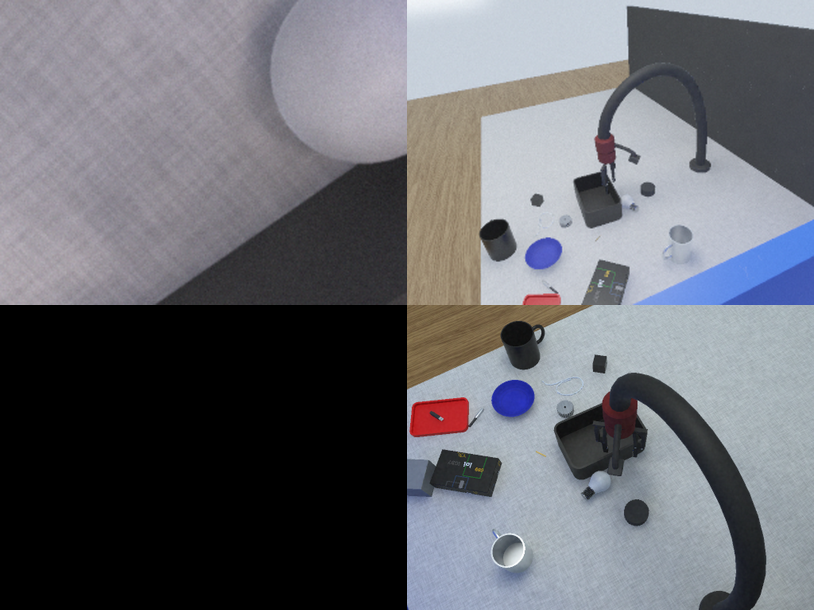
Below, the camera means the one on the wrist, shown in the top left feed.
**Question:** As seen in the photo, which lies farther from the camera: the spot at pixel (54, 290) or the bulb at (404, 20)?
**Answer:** the spot at pixel (54, 290)

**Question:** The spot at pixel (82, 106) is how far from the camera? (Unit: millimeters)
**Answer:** 183 millimeters

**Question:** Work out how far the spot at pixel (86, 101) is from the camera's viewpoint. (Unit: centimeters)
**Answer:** 18.3 centimeters

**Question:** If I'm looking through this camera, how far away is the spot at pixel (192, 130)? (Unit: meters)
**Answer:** 0.185 meters

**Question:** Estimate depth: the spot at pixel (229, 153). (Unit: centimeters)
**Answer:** 18.7 centimeters

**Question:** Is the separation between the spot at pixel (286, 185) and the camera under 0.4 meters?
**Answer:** yes

